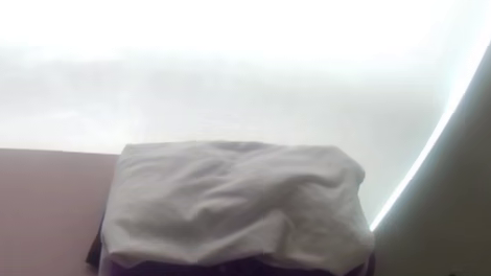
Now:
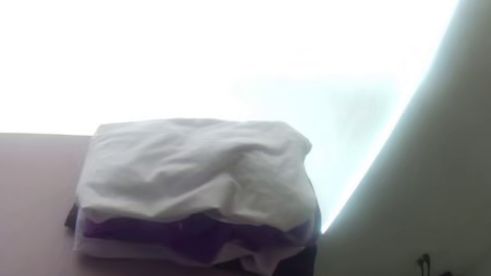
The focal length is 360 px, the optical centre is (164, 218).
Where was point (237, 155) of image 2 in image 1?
[291, 188]
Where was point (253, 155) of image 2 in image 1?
[308, 188]
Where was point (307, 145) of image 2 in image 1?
[361, 173]
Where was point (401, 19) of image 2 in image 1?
[446, 32]
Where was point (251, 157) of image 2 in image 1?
[306, 191]
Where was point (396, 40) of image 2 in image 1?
[440, 55]
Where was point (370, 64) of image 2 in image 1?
[413, 80]
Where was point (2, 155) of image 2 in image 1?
[14, 175]
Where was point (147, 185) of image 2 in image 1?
[188, 224]
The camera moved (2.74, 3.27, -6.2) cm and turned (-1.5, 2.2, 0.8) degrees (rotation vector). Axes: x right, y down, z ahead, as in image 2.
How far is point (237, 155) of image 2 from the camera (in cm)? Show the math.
Same point in image 1: (291, 188)
Lens distortion: too large to triangulate
Depth by eye ≈ 40.6 cm
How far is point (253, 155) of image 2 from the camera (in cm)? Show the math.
Same point in image 1: (308, 188)
Lens distortion: too large to triangulate
Depth by eye ≈ 40.7 cm
